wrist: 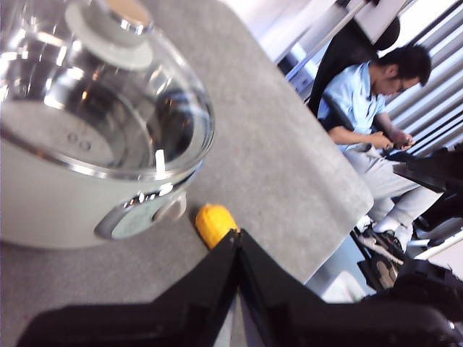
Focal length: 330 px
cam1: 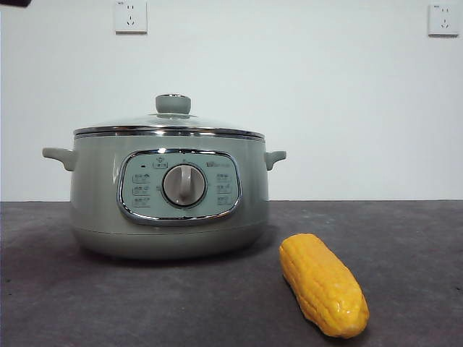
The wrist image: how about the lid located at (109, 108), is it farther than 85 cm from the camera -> No.
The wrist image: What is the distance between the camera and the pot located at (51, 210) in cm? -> 23.4 cm.
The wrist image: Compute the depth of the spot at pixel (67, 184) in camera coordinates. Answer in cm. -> 21.7 cm.
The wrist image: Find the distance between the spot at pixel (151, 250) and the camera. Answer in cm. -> 37.2 cm.
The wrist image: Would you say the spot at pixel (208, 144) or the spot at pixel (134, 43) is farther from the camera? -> The spot at pixel (208, 144).
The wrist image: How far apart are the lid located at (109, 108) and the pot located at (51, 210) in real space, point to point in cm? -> 19.3 cm.
